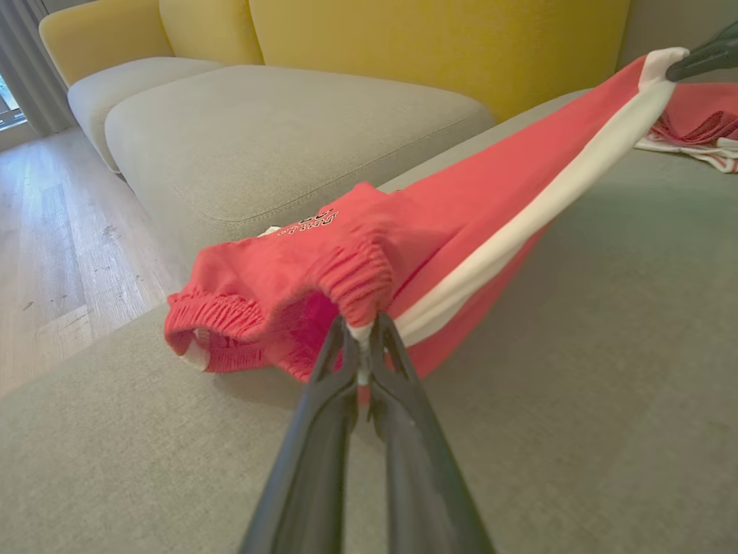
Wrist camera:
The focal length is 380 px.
Q1. the depth at pixel 293,77? Measure in cm. Number only.
A1. 97.8

Q2. What's the camera depth reading for pixel 194,75? Measure in cm. Number only.
A2. 122.9

Q3. Tell me which of pixel 666,447 and pixel 493,95 is more distant from the lens.
A3. pixel 493,95

